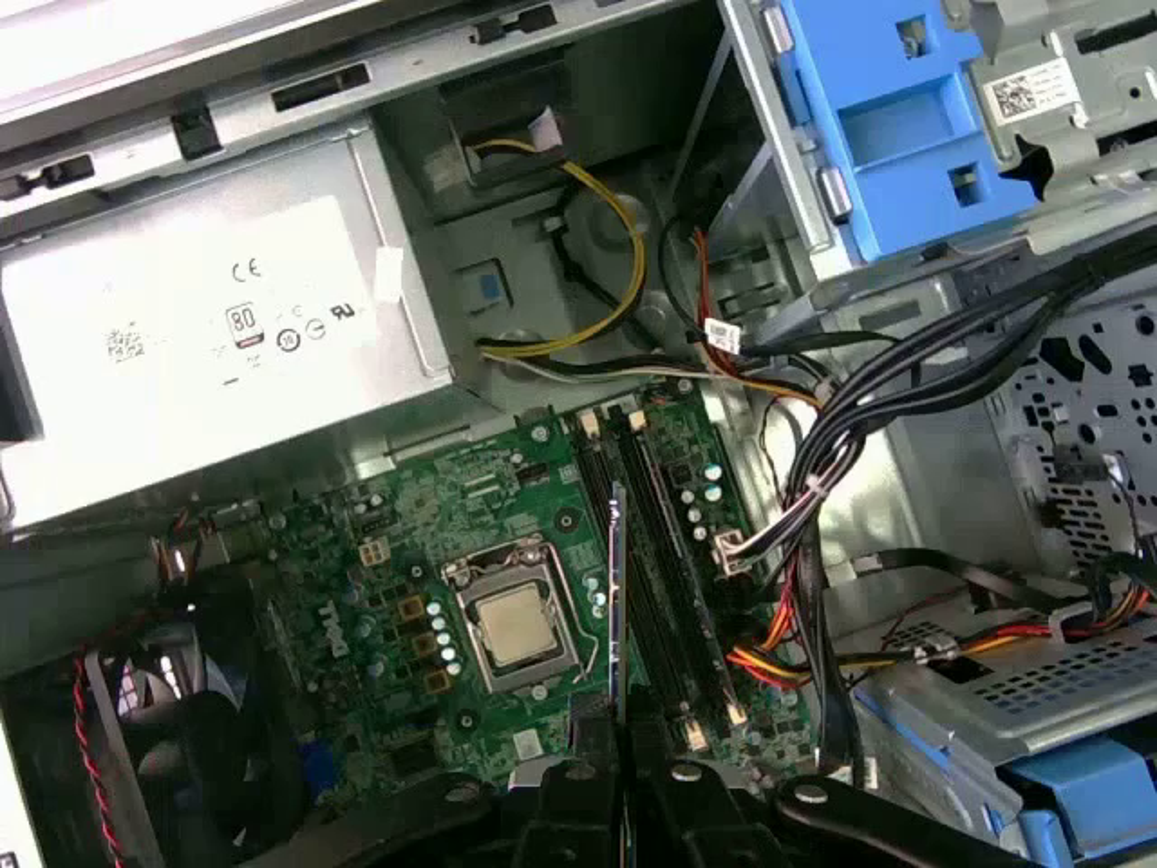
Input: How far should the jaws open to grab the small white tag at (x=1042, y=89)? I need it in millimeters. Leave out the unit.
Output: 13
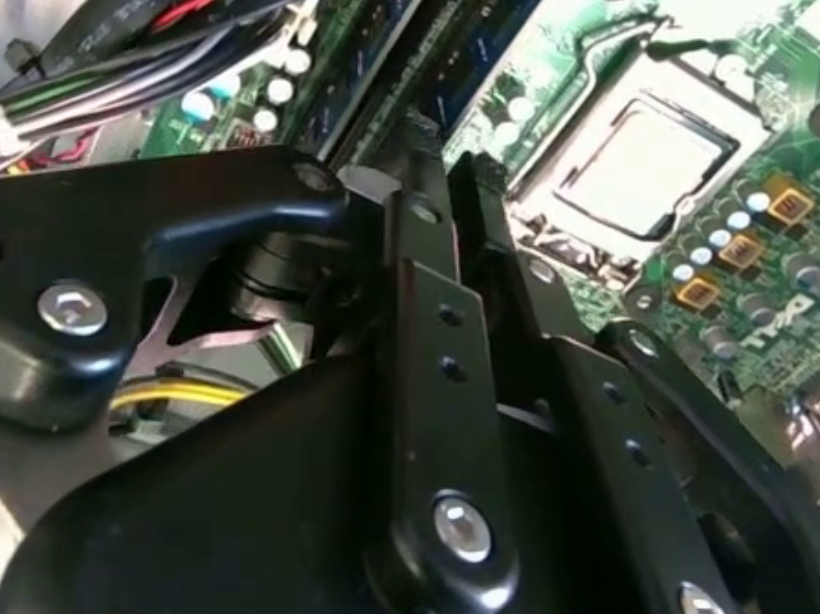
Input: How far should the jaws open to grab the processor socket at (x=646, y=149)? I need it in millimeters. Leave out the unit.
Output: 55
